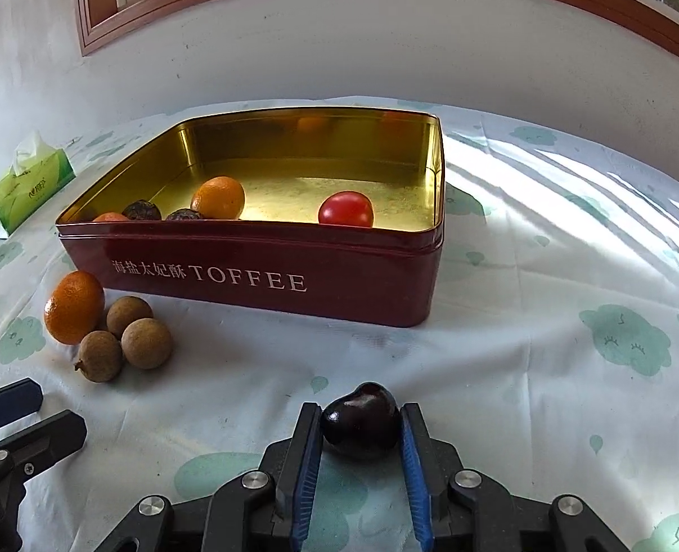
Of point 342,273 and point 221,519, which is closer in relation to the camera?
point 221,519

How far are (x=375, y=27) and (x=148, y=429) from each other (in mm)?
619

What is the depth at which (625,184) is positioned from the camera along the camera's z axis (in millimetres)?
293

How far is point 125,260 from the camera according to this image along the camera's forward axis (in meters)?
0.168

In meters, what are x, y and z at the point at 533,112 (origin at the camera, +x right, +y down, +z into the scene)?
(0.322, -0.295, 0.483)

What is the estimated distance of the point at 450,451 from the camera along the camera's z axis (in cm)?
8.6

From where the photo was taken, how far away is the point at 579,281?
6.86 inches

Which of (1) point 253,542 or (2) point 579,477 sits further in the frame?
(2) point 579,477

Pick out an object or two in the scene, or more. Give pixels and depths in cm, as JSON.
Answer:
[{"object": "dark cherry", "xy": [359, 421], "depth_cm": 10.5}]

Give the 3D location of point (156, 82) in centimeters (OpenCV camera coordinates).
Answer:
(-42.4, -46.3, 63.4)

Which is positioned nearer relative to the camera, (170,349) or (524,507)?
(524,507)

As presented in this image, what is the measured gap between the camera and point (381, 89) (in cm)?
54.7

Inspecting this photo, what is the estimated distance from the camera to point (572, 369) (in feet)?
0.429

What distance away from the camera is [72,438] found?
0.105m

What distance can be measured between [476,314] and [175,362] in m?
0.147

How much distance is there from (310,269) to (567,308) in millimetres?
137

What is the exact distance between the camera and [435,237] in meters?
0.128

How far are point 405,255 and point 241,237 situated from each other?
67 mm
